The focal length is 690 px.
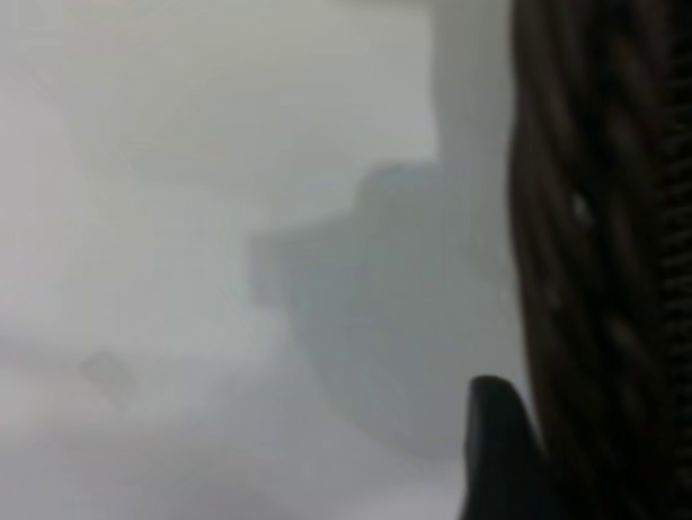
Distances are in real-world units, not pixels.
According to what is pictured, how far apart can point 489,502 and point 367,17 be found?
108mm

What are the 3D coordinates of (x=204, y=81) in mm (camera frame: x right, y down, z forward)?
(-32, -40, 158)

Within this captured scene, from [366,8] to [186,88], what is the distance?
0.044m

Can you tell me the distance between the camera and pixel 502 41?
153 mm

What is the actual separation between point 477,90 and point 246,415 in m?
0.098

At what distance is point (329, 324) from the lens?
0.558 feet

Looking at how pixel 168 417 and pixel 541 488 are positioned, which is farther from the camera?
pixel 168 417

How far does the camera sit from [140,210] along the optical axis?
165mm

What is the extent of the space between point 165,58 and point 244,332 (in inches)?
2.61

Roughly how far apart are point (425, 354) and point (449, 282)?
0.019 metres

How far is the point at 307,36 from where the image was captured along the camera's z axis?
0.155m

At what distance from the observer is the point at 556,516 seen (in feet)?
0.274

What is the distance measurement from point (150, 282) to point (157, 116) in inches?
1.56

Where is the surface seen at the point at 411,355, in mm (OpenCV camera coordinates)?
(16, 24, 171)

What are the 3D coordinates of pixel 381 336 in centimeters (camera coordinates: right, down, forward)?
(0.9, 1.9, 17.0)

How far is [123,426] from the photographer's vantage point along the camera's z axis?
178mm

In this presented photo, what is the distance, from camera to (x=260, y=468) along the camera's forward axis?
0.180 metres

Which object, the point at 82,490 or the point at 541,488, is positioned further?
the point at 82,490

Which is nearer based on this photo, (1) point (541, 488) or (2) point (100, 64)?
(1) point (541, 488)

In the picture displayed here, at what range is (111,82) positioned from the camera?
0.158 meters

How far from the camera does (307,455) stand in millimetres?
179
